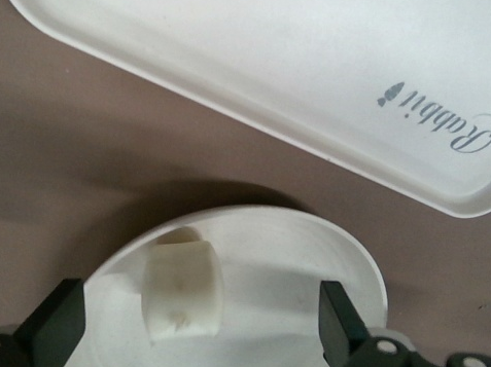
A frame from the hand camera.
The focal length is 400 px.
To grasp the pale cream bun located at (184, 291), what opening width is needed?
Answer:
3.7 cm
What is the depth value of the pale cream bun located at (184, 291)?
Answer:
17.5 cm
